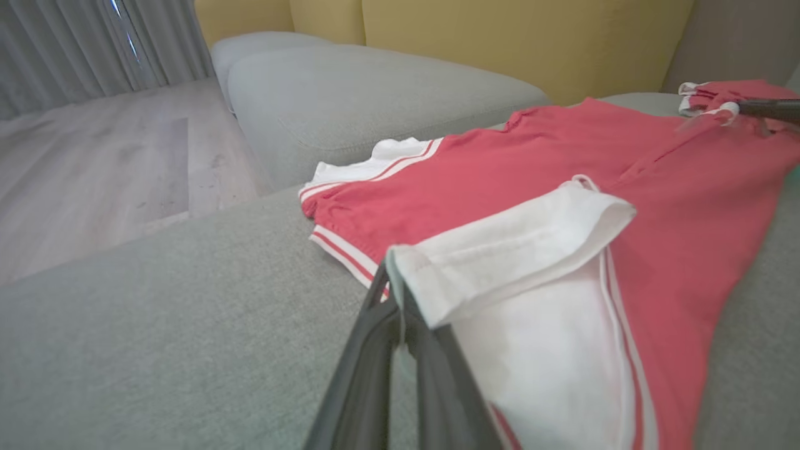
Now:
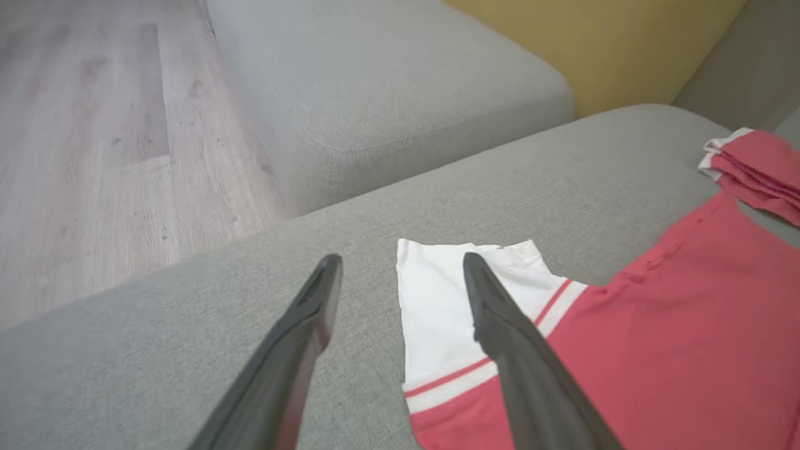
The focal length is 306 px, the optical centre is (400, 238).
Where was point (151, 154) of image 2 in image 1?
[172, 211]
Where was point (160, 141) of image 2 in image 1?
[181, 202]
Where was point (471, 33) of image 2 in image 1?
[450, 68]
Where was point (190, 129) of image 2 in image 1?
[209, 190]
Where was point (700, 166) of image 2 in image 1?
[680, 109]
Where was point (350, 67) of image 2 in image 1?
[342, 94]
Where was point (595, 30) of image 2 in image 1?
[559, 45]
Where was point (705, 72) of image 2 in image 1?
[676, 71]
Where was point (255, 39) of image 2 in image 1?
[263, 93]
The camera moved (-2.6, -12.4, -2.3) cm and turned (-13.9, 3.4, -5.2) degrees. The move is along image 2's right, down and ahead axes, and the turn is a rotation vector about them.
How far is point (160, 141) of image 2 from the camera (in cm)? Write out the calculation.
In image 1: (181, 202)
Lens distortion: small
Without the rotation = (181, 202) rotated by (13.9, -3.4, 5.2) degrees = (143, 95)
Disparity in y = 95 - 141 = -46 px
Pixels from centre = 95 - 238 = -143 px
Depth = (focal length × move down - pixels from centre × move ahead) / disparity = (306 × (-12.4) - (-143) × (-2.3)) / (-46) = (-3794.4 - 328.9) / (-46) = -4123.3 / (-46) = 89.6 cm
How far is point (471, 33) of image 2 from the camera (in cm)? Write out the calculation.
In image 1: (450, 68)
Lens distortion: small
Without the rotation = (450, 68) rotated by (13.9, -3.4, 5.2) degrees = (461, -38)
Disparity in y = -38 - 33 = -71 px
Pixels from centre = -38 - 238 = -276 px
Depth = (focal length × move down - pixels from centre × move ahead) / disparity = (306 × (-12.4) - (-276) × (-2.3)) / (-71) = (-3794.4 - 634.8) / (-71) = -4429.2 / (-71) = 62.4 cm
